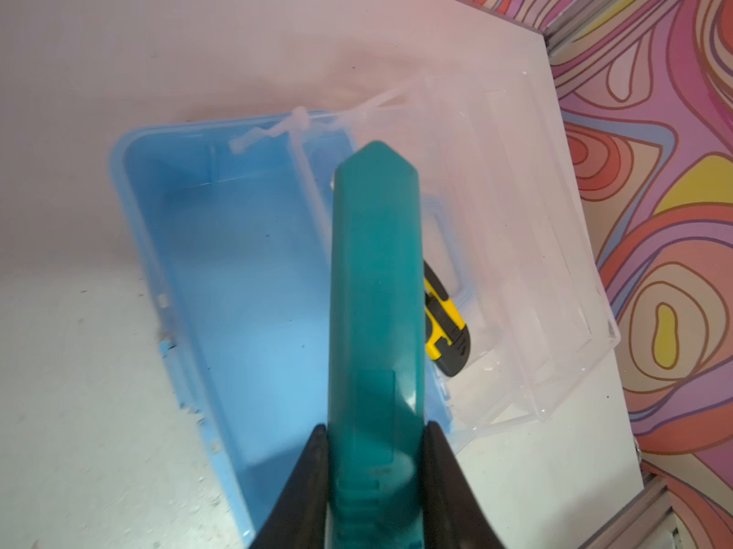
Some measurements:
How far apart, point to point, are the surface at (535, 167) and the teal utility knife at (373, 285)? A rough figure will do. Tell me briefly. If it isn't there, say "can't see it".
Around 48 centimetres, point to point.
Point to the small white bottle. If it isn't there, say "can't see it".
can't see it
